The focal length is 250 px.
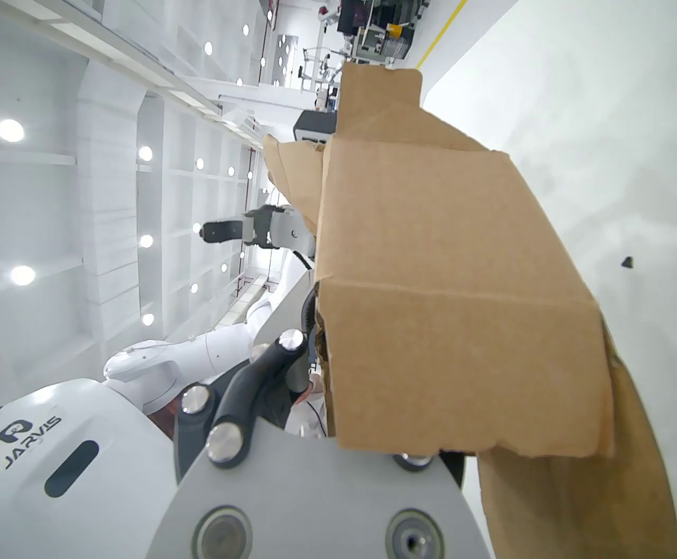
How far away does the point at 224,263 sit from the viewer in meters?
6.685

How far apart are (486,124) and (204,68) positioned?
6222mm

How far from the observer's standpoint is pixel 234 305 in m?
6.781

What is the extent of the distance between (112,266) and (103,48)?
2.990 meters

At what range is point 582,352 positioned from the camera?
52mm

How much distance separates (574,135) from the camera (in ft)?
0.619

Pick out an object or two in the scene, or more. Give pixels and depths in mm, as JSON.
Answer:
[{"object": "carton", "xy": [450, 316], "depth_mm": 56}]

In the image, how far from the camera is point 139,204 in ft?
14.115

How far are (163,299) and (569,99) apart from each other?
18.519 feet

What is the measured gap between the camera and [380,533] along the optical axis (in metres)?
0.043

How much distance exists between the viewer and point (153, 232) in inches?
172.62

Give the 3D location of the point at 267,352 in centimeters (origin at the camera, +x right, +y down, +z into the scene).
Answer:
(-2.1, 2.7, 8.1)

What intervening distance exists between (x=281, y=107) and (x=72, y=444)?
5613 mm

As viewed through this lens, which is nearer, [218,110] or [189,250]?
[218,110]

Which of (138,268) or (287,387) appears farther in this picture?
(138,268)

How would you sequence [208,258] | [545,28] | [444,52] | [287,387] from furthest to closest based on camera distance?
1. [208,258]
2. [444,52]
3. [545,28]
4. [287,387]

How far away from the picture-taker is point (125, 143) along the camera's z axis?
12.168 feet

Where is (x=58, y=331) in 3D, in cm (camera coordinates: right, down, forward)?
(-383.7, 86.3, 326.8)
